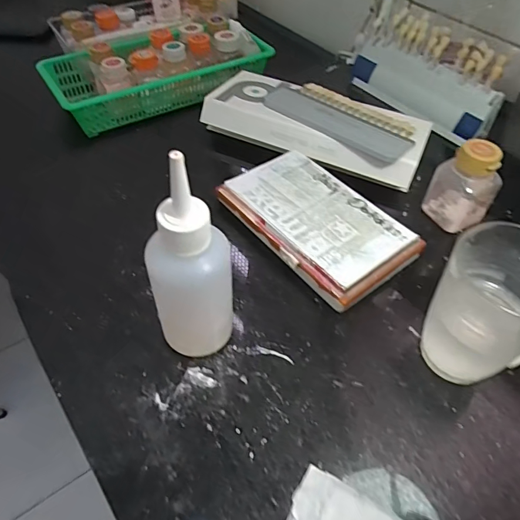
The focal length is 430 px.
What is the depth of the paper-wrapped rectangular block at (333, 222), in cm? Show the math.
Edge pixels: (260, 164), (385, 281)
Real size: about 14.3 cm
Size in pixels = sqrt((385 - 260)^2 + (281 - 164)^2) = 171 px
Distance from the camera = focal length * real size / size in pixels = 430 * 14.3 / 171 = 36.0 cm
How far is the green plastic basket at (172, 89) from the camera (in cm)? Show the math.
Edge pixels: (57, 100), (274, 49)
Real size: about 30.8 cm
Size in pixels = sqrt((274 - 57)^2 + (100 - 49)^2) = 223 px
Distance from the camera = focal length * real size / size in pixels = 430 * 30.8 / 223 = 59.4 cm
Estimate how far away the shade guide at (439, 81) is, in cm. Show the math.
Edge pixels: (357, 34), (503, 103)
Real size: about 17.7 cm
Size in pixels = sqrt((503 - 357)^2 + (103 - 34)^2) = 161 px
Distance from the camera = focal length * real size / size in pixels = 430 * 17.7 / 161 = 47.3 cm
